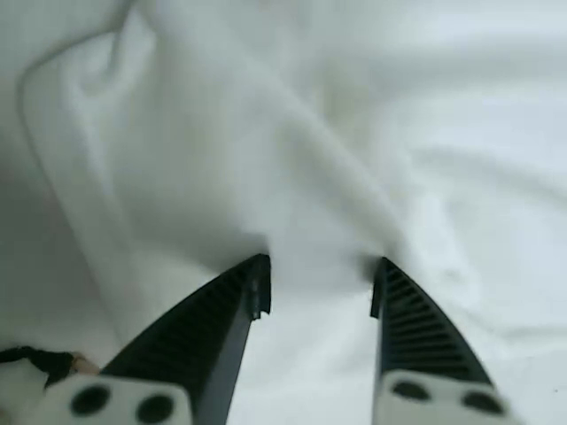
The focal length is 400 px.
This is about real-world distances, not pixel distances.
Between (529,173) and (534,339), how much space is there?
6.1 centimetres

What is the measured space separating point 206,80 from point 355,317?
3.42 inches

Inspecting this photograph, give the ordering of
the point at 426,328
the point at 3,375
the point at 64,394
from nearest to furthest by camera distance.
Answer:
the point at 64,394
the point at 426,328
the point at 3,375

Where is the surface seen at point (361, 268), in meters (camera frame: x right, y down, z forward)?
(0.022, 0.018, 0.127)

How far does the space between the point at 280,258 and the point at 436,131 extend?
0.06 metres

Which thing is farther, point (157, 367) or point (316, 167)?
point (316, 167)

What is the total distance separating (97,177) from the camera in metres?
0.11

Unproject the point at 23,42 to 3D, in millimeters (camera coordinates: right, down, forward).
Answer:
(-66, -42, 98)

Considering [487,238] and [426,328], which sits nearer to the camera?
[426,328]

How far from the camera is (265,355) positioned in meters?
0.14

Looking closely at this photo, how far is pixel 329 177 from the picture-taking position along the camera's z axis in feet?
0.38

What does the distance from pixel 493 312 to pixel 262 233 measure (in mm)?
82

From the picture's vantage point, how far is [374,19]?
102 millimetres

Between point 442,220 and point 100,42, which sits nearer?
point 100,42

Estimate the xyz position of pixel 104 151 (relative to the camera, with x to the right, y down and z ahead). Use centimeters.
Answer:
(-5.1, -1.7, 10.9)

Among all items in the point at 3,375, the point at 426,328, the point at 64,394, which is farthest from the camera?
the point at 3,375

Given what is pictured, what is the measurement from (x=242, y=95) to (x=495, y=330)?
0.373 ft

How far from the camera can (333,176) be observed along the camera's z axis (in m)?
0.12

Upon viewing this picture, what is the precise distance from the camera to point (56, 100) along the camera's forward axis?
0.10 metres

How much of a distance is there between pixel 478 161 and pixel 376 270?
4.5 centimetres

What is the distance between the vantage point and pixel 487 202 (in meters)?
0.12

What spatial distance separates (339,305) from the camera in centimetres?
13.1

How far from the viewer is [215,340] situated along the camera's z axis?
93mm
